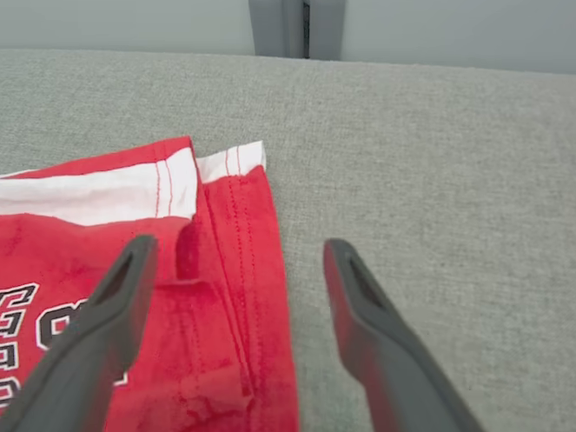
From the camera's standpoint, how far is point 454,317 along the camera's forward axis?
159mm

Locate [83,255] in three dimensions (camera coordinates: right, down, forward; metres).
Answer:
(-0.078, 0.015, 0.155)

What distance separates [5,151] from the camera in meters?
0.21

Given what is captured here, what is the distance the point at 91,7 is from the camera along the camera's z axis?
530 millimetres

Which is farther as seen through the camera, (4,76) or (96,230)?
(4,76)

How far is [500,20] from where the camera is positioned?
47.0 centimetres

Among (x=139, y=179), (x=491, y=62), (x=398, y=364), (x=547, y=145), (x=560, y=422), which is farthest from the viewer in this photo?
(x=491, y=62)

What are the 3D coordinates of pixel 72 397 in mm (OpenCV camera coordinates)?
(-34, 29, 63)

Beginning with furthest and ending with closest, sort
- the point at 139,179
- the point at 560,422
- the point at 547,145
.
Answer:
the point at 547,145
the point at 139,179
the point at 560,422

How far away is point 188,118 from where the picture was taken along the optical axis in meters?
0.22

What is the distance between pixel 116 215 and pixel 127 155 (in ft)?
0.11

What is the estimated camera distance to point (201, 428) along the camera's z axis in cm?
13.3

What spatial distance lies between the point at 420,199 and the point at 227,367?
10.7 cm

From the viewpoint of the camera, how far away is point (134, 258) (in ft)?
0.31

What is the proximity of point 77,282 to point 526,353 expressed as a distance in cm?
16.3

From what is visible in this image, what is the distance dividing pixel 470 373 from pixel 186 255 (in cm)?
10.8

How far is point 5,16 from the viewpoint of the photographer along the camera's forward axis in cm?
56.3

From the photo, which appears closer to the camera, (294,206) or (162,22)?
(294,206)

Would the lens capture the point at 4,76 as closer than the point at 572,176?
No

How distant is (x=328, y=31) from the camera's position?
50.5 cm

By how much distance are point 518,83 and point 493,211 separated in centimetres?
9.1

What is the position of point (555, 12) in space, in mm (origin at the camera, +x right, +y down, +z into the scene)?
(267, -204, 452)

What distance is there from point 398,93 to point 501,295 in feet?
0.38
